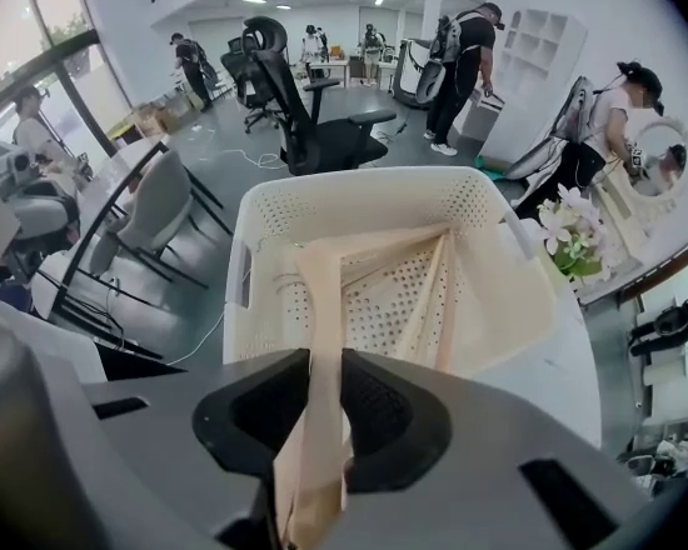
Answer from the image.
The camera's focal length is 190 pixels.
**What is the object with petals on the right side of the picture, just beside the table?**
It is a bunch of white and pale pink flowers with green leaves.

**Quick one: how much further out is point <320, 191> than point <235, 298>?**
Roughly 0.085 m.

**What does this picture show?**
A gripper is holding a beige strip of material that hangs into a cream basket, in a busy room with people working at other stations.

**Find the distance between the point at <367, 193> and the camera.**
Roughly 0.264 m.

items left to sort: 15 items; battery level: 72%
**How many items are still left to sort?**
15 items

**depth of point <188, 126>**
Roughly 2.103 m.

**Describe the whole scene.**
A gripper holds a strip of beige material over a cream plastic basket with holes in it. Around it is a bright room with office chairs, tables and white furniture. Several people wearing caps and backpacks are standing or working in the background.

